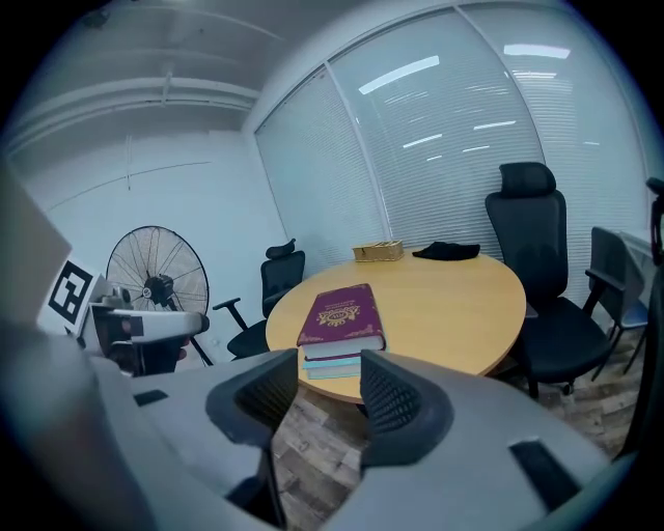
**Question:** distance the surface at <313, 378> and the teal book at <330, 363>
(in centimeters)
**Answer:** Around 4.6 cm.

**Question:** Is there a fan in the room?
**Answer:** Yes, there is a fan.

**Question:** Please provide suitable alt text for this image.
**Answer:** A robotic gripper faces a round table with stacked books in an office room.

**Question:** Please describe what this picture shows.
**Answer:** A wide-angle view past two gripper jaws shows a round wooden table holding books, a small basket and a dark cloth item, with black office chairs, a large fan and glass panels with blinds around it.

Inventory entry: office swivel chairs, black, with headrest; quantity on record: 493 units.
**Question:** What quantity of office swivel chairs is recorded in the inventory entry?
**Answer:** 493 units.

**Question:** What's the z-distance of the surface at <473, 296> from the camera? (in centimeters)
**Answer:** Depth: 33.7 cm.

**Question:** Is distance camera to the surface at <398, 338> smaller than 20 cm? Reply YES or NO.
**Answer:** NO.

